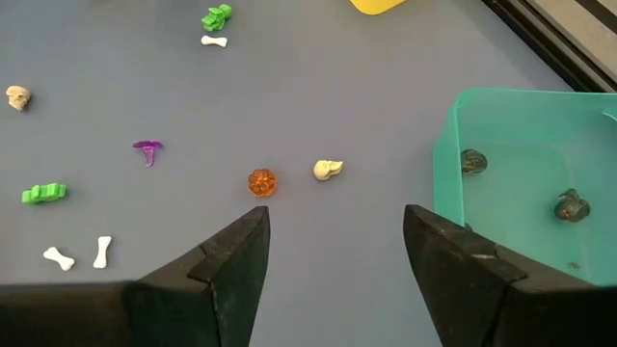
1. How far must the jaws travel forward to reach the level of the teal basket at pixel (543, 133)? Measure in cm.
15.0 cm
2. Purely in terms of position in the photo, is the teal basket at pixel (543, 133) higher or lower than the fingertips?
higher
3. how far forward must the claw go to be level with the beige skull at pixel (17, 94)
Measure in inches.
8.0 in
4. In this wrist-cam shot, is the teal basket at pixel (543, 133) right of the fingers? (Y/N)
Y
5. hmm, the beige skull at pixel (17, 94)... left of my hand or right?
left
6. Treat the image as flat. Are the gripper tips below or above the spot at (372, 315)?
above
